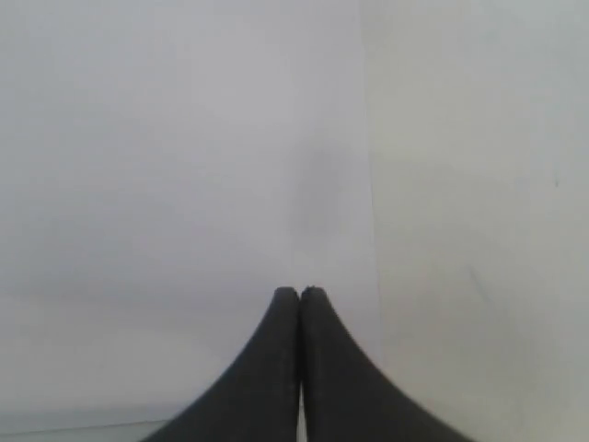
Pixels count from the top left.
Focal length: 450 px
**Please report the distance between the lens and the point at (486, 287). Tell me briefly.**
5.8 in or so.

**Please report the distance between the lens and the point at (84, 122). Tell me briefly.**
5.6 in or so.

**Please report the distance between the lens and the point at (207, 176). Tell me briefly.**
5.7 in or so.

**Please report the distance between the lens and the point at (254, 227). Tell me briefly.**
5.6 in or so.

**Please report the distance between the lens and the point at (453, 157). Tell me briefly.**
5.9 in or so.

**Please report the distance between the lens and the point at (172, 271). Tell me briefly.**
5.5 in or so.

